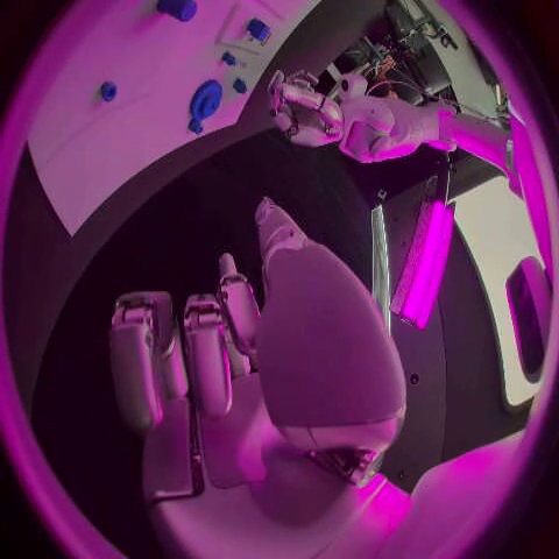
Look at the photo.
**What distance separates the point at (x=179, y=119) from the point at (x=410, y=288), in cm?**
63.8 cm or so.

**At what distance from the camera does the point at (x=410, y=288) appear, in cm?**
Maybe 37.4 cm.

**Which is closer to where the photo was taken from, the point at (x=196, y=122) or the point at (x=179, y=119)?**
It's the point at (x=179, y=119).

